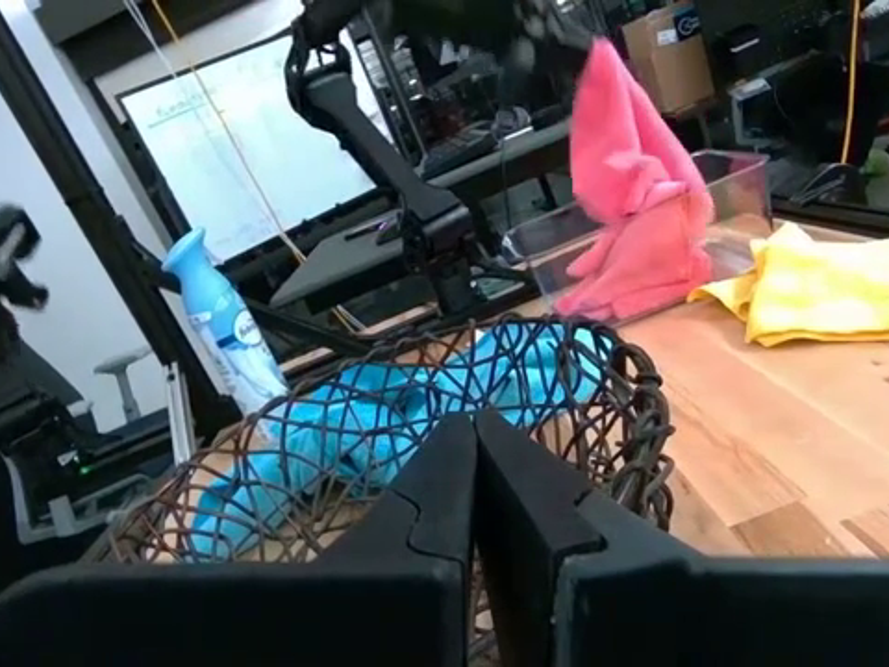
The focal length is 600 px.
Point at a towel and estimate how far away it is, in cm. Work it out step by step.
Position in the image: (628, 186)
Edges: (571, 177), (706, 189)
Size in pixels = √((706 − 571)² + (189 − 177)²) = 136 px
Real size ≈ 12.4 cm
Distance = focal length × real size / size in pixels = 600 × 12.4 / 136 = 54.7 cm
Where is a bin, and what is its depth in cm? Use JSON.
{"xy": [725, 186], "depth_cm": 56.6}
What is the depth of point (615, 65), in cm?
54.9
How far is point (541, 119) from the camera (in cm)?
128.1
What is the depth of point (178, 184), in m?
3.379
